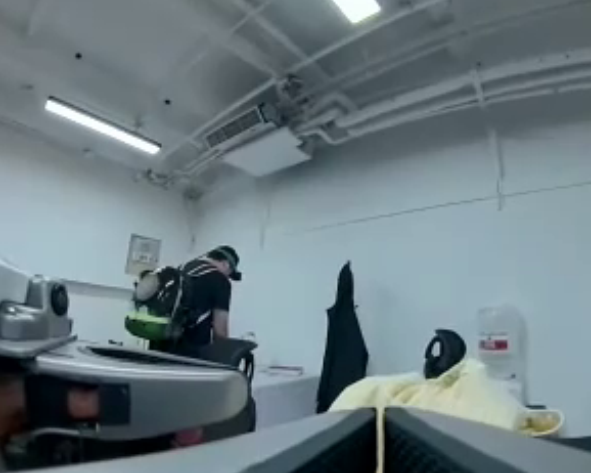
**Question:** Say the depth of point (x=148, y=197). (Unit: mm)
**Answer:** approximately 4284 mm

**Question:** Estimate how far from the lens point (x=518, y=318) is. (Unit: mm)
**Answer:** approximately 1429 mm

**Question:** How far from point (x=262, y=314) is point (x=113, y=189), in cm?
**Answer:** approximately 257.0 cm

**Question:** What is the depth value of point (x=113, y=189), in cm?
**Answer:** approximately 395.5 cm

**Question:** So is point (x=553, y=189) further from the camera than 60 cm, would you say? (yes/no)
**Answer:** yes

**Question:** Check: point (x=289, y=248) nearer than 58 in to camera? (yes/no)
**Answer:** no

